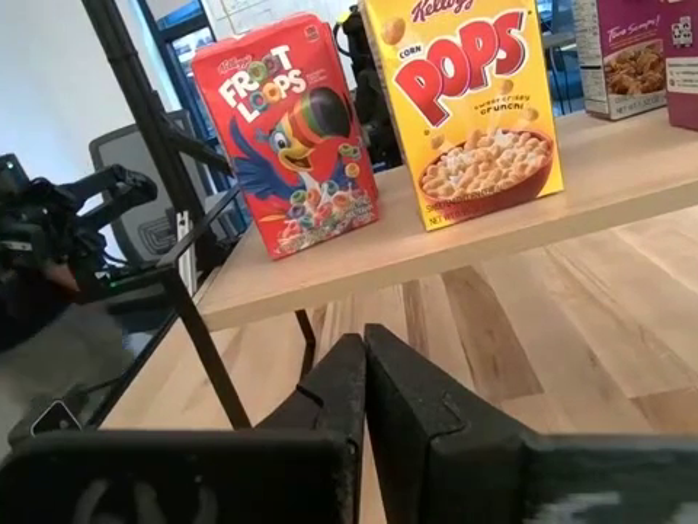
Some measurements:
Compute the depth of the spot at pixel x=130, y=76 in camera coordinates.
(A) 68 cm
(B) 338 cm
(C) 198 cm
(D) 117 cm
(A)
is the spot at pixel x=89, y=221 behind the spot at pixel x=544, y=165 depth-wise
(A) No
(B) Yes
(B)
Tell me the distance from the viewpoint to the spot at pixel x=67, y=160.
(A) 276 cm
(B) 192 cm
(A)
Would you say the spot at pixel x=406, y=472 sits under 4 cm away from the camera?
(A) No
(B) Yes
(A)
